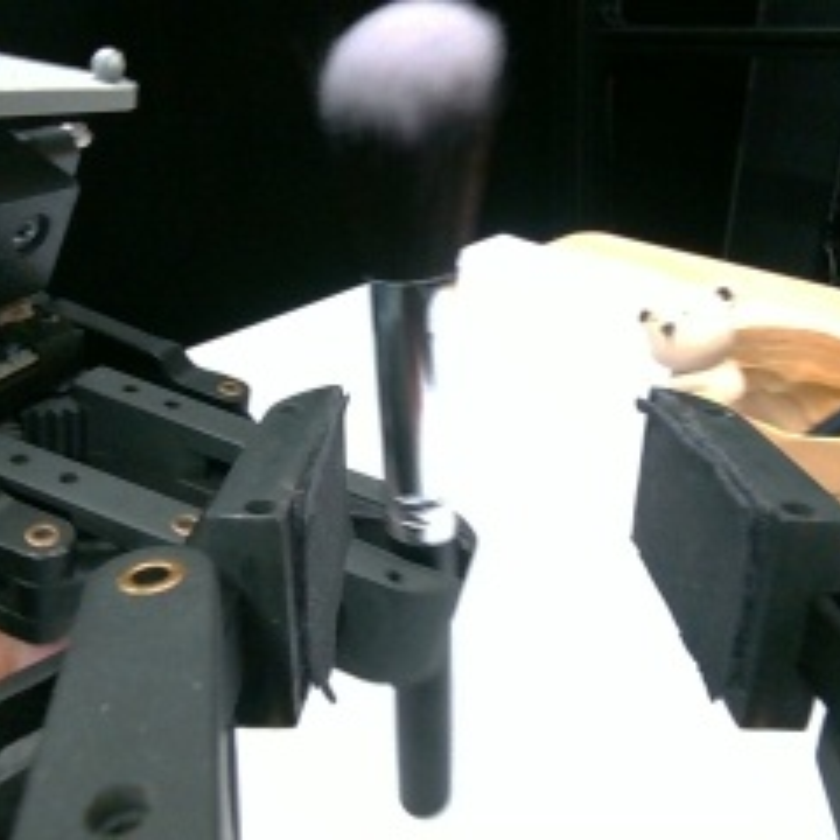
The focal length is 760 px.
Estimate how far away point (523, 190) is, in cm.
155.1
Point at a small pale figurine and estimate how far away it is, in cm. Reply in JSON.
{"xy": [691, 330], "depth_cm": 22.9}
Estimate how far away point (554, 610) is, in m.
0.27
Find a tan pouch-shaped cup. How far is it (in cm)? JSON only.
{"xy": [810, 372], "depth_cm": 26.3}
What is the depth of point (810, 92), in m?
1.33
